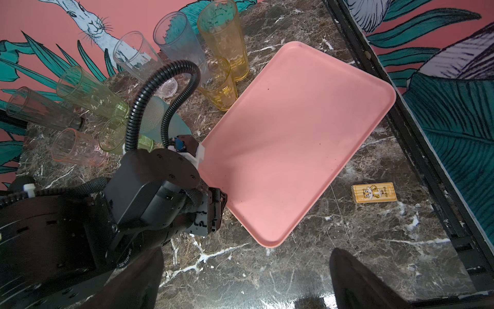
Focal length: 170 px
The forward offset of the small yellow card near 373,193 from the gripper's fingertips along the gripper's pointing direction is 17.4 cm.
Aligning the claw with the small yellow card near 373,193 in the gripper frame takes 22.2 cm to the right and 9.2 cm down.
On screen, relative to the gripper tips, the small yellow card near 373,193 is higher.
